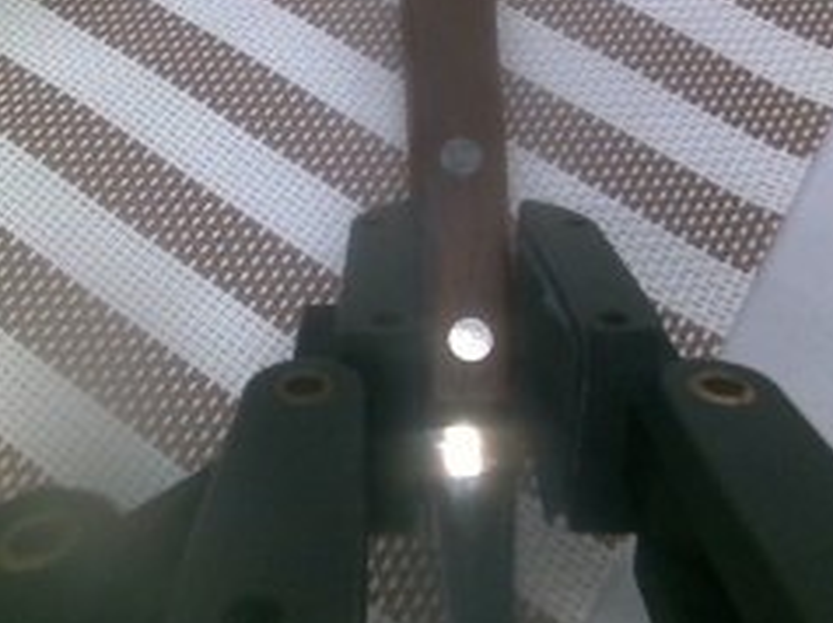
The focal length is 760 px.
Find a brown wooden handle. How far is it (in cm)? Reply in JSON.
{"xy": [456, 141], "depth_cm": 9.7}
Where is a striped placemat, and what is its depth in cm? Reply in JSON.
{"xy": [29, 89], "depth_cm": 12.3}
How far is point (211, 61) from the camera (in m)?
0.12
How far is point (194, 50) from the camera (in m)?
0.13
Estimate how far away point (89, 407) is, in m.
0.10
